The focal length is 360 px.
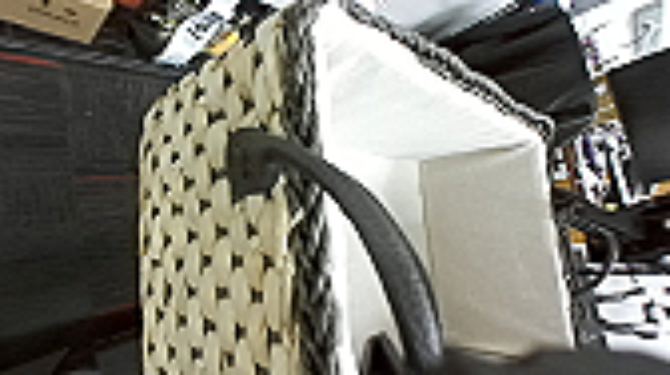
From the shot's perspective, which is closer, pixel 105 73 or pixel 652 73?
pixel 105 73

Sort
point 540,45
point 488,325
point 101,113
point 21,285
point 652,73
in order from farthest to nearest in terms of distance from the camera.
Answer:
point 652,73 > point 540,45 > point 101,113 > point 21,285 > point 488,325

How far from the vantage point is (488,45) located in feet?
4.81

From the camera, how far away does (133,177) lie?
3.149 ft

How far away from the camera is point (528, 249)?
0.42 m

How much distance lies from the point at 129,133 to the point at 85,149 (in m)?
0.12

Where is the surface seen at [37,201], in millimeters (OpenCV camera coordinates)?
(-662, 9, 803)

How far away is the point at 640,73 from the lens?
179.5cm

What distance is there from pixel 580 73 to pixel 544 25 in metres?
0.24

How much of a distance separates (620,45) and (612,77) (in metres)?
0.63

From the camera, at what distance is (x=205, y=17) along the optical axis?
0.80 metres

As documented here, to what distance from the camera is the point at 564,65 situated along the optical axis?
1.28 metres

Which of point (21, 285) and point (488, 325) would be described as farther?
point (21, 285)

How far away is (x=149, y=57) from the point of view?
2.778 feet

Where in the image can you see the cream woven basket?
[213, 249]

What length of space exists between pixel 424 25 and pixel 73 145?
1.60 meters

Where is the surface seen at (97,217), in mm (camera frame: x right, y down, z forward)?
(-581, 50, 888)

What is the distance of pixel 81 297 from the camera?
0.83 m
